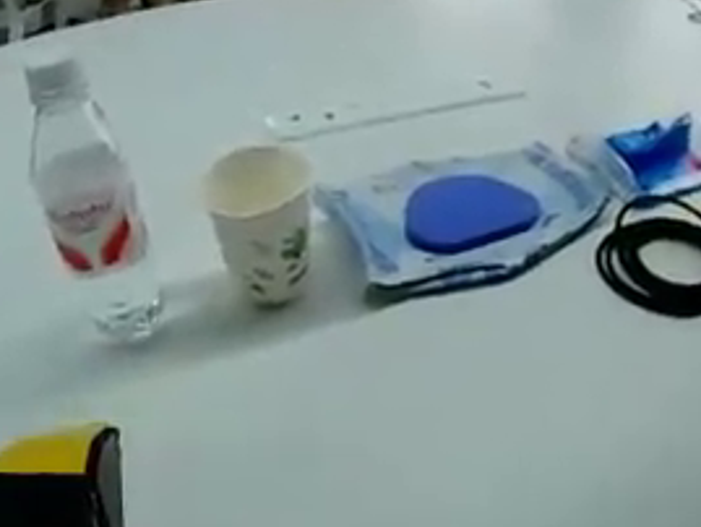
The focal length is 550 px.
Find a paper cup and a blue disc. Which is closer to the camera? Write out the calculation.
Paper cup: pixel (261, 181), depth: about 33.8 cm
Blue disc: pixel (457, 212), depth: about 40.6 cm
Comparison: 33.8 < 40.6
Answer: paper cup
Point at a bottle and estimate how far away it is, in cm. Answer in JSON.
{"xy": [82, 178], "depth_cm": 23.5}
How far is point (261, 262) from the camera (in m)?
0.307
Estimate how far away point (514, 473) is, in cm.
25.0
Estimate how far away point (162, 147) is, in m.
0.493
